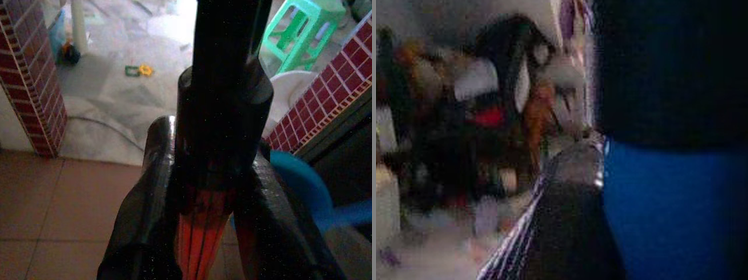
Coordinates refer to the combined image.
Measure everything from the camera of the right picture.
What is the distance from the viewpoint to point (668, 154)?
59 millimetres

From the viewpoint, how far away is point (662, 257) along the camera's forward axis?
0.063 m

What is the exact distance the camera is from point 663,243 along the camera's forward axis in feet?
0.205

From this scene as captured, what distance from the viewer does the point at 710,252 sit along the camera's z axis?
6.3cm

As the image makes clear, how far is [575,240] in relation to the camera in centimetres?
6.3

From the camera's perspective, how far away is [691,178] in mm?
59

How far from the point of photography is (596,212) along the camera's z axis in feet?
0.220

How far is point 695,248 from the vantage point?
6.2 centimetres
